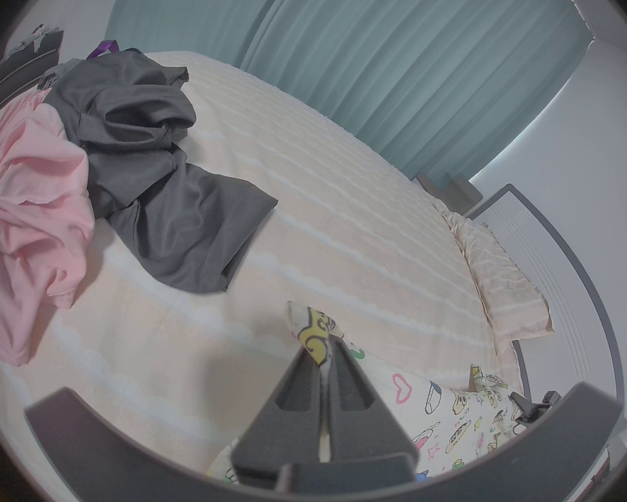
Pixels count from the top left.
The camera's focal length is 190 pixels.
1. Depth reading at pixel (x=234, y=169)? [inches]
It's roughly 9.3 inches from the lens.
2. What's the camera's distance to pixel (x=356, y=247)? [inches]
It's about 11.1 inches away.
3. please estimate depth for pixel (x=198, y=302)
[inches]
About 5.3 inches.
